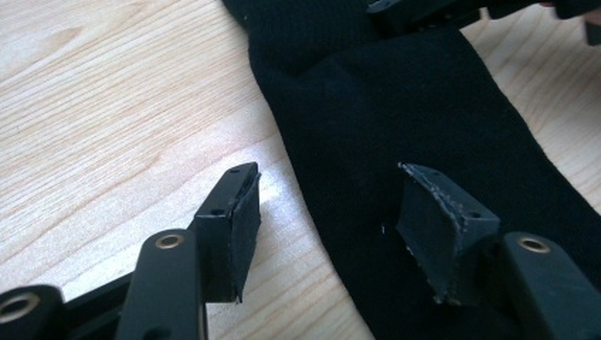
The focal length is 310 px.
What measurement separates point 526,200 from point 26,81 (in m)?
0.206

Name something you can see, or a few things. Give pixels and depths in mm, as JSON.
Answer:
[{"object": "sock", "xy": [383, 99], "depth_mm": 105}]

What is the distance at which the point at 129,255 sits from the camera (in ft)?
0.337

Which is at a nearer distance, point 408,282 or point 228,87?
point 408,282

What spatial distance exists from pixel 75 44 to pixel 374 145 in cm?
15.3

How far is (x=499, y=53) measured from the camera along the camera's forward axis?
15.0 centimetres

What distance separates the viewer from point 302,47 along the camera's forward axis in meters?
0.126

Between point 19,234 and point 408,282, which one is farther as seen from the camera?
point 19,234

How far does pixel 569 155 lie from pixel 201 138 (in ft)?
0.487

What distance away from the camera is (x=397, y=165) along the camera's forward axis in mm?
99

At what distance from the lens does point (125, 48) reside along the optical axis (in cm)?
14.9

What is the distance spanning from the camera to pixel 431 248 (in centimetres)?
7.6

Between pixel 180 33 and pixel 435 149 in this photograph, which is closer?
pixel 435 149

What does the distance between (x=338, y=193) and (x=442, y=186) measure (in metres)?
0.030

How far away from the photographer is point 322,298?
97 mm

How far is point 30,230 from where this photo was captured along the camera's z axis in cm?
10.6

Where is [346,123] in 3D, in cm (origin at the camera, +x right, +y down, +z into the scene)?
(1.5, -1.6, 10.3)

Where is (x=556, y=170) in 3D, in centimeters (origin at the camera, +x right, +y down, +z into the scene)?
(8.4, 0.0, 10.0)
